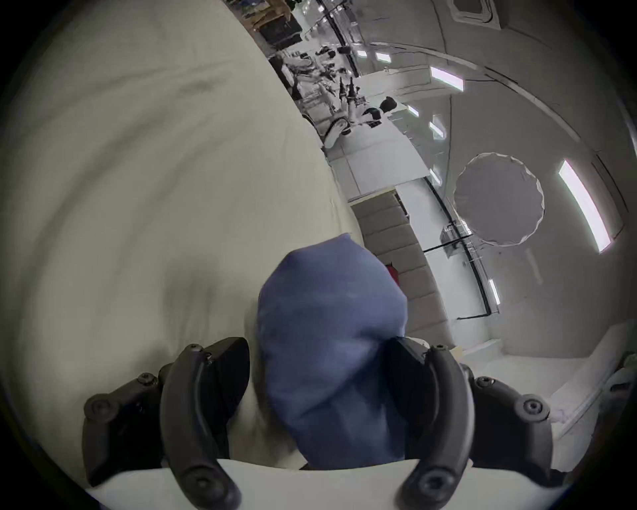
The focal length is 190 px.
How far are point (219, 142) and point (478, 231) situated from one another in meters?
1.67

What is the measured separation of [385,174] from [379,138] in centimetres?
87.7

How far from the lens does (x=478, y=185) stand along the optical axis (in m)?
1.13

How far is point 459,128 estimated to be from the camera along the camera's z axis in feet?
14.53

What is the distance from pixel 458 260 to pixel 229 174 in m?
7.24

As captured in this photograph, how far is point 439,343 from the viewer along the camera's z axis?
2.479 ft

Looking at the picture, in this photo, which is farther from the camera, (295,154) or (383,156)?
(383,156)

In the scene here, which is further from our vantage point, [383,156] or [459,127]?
[459,127]

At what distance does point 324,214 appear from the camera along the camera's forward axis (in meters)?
0.44

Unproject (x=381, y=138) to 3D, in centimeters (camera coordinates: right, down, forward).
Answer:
(115.5, -216.6, 292.8)

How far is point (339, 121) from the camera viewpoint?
205.3cm

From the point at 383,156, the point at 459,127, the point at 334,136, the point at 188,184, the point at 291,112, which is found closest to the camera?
the point at 188,184

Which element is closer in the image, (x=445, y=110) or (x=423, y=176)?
(x=423, y=176)

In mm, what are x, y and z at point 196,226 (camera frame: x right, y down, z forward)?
(-74, -17, 98)

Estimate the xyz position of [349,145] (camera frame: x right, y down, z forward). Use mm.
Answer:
(588, -2082, 3153)

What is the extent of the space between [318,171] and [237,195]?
486 mm

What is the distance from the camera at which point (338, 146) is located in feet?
10.64

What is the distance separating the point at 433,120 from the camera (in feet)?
18.25

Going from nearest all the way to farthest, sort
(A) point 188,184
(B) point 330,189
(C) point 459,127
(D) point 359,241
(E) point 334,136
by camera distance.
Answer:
(A) point 188,184 < (B) point 330,189 < (D) point 359,241 < (E) point 334,136 < (C) point 459,127

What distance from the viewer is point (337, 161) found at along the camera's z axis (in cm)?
315.4

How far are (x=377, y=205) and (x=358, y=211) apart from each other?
0.464ft

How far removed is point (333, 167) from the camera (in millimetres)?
3144

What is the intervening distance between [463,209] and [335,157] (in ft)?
8.48
